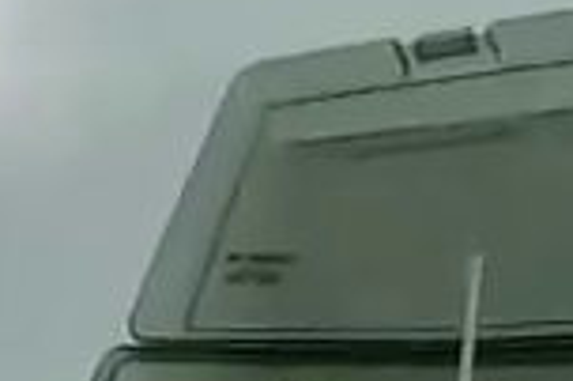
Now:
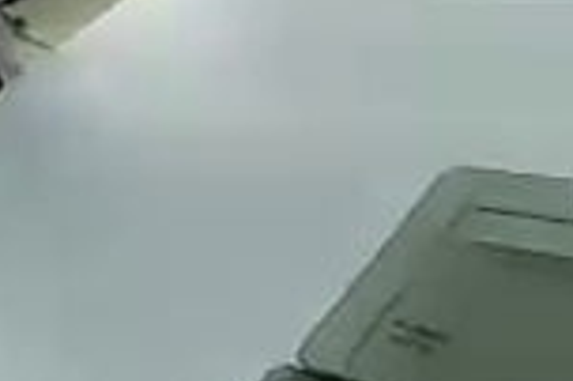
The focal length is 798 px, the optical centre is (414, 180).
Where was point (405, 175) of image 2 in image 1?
[201, 98]
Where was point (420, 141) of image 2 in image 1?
[209, 58]
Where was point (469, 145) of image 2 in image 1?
[257, 44]
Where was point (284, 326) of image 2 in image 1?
[117, 301]
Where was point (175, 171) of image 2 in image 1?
out of view
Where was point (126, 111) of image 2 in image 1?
out of view
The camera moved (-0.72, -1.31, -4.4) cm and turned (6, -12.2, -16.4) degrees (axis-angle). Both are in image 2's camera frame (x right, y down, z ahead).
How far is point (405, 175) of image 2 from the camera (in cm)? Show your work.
In image 1: (201, 98)
Lens distortion: too large to triangulate
Depth by eye: about 42.7 cm
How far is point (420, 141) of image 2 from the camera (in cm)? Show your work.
In image 1: (209, 58)
Lens distortion: too large to triangulate
Depth by eye: about 45.1 cm
